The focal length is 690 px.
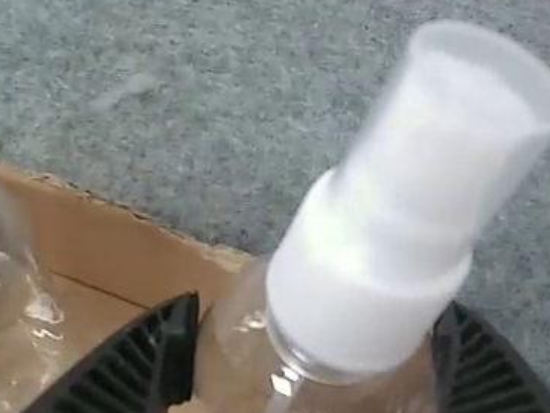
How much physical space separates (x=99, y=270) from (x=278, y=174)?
8.2 centimetres

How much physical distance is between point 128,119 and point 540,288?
16.9 cm

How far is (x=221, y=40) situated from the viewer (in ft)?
0.979

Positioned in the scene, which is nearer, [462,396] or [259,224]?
[462,396]

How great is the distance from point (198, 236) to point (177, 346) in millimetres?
132

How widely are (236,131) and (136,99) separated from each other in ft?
0.140

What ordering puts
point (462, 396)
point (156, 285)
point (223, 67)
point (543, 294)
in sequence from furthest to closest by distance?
point (223, 67) → point (543, 294) → point (156, 285) → point (462, 396)

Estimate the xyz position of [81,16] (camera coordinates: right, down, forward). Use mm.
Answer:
(-84, -82, 296)

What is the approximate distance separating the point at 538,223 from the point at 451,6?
121 mm

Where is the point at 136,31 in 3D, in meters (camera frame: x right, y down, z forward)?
(-0.060, -0.076, 0.295)

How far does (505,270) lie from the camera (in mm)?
255

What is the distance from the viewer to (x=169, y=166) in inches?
10.29

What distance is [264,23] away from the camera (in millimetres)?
307

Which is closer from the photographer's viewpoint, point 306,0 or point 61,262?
point 61,262

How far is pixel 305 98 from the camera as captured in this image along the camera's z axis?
0.287 m

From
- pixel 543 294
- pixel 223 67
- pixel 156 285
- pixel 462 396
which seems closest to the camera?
pixel 462 396

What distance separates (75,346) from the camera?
0.215 meters

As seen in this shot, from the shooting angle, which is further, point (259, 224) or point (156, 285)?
point (259, 224)

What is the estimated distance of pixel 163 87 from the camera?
281 millimetres

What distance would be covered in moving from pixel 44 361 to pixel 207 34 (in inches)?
6.15

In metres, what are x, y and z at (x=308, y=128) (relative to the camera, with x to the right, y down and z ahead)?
(0.014, -0.032, 0.279)

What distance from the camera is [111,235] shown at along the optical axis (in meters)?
0.198

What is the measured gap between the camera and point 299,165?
26.9 cm
